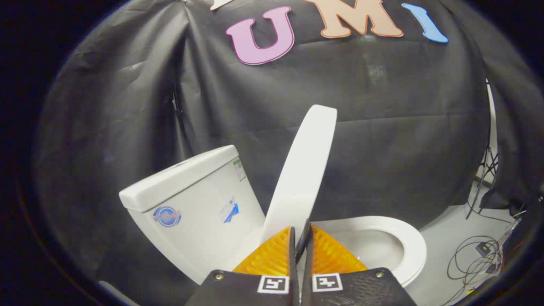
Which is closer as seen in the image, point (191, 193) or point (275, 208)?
point (275, 208)

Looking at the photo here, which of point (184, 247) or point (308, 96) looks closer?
point (184, 247)

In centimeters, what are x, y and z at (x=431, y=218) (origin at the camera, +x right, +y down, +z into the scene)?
(78.9, 37.6, 55.8)

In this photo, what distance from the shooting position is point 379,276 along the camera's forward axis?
5.2cm

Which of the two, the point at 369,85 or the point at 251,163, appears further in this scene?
the point at 251,163

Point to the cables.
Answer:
(477, 262)

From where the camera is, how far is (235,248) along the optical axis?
1.215 feet

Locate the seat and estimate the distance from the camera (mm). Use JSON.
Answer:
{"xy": [409, 241], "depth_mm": 265}

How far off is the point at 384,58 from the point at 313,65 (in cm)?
28.5

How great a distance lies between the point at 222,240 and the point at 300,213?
303 mm

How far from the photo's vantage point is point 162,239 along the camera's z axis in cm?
22.7

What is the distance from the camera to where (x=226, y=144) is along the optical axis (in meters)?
0.81

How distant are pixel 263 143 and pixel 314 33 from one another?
582 millimetres

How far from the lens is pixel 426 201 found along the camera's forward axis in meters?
0.55

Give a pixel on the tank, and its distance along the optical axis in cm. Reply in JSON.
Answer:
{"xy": [193, 198], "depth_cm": 30.9}

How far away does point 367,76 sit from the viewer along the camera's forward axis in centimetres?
53.4

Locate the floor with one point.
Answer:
(452, 225)

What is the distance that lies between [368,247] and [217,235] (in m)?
0.39

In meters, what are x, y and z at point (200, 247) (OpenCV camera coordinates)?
(-0.150, 0.208, 0.283)

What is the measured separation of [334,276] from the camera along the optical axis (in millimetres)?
60

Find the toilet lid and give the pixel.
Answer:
(303, 162)

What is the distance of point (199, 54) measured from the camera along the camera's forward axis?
2.346 feet
